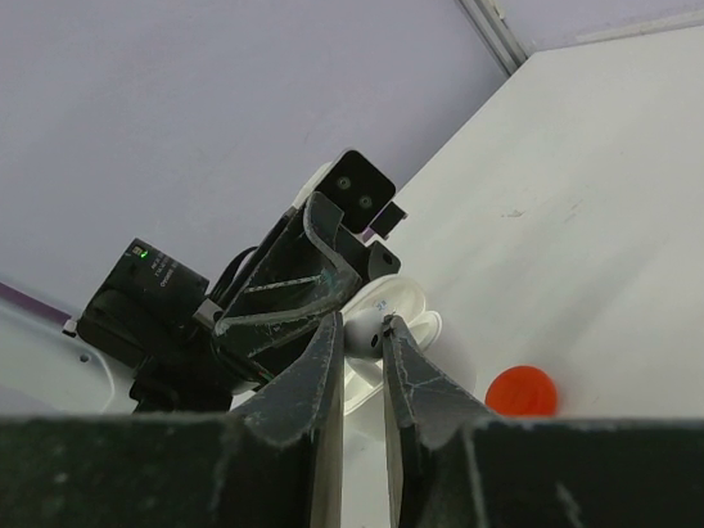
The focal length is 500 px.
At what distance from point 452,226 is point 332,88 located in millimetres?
296

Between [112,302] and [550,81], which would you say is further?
[550,81]

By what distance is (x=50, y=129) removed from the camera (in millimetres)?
635

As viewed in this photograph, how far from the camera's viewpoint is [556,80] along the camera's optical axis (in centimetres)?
62.2

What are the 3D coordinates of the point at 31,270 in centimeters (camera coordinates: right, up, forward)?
(-42.3, -0.9, 67.5)

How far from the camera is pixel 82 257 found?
0.69m

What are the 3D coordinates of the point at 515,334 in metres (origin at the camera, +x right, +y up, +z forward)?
(0.127, -0.055, 0.384)

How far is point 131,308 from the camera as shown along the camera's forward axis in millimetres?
291

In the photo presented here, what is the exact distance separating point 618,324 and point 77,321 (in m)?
0.34

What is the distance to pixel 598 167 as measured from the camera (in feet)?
1.47

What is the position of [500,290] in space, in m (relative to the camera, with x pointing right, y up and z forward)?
(0.129, -0.024, 0.431)

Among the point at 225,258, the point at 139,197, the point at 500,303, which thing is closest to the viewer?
the point at 500,303

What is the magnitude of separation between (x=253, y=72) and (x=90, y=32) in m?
0.20

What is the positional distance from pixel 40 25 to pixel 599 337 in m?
0.68

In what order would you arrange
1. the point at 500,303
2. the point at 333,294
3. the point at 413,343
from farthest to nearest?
the point at 500,303
the point at 333,294
the point at 413,343

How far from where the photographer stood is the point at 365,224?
12.46 inches

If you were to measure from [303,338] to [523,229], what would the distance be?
1.043 ft

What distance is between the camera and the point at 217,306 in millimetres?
240

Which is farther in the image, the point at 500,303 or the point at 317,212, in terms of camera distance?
the point at 500,303

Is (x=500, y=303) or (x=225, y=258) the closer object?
(x=500, y=303)

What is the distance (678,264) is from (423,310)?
25.2 centimetres

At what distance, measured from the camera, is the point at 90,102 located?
0.64 m

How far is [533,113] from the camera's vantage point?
606mm
